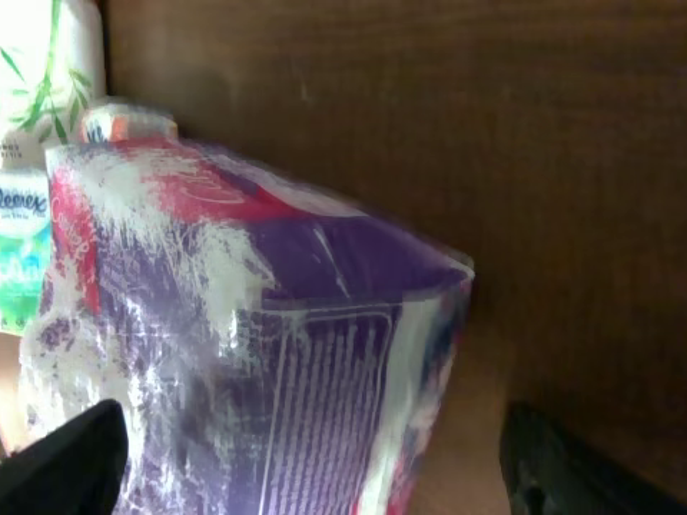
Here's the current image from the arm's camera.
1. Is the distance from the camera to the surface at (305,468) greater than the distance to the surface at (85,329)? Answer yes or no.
no
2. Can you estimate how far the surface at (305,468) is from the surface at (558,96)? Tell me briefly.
Best guess: 8.4 cm.
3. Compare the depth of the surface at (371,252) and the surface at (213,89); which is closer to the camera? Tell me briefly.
The surface at (371,252), by the look of it.
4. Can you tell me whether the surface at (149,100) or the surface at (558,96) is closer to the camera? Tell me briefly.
The surface at (558,96).
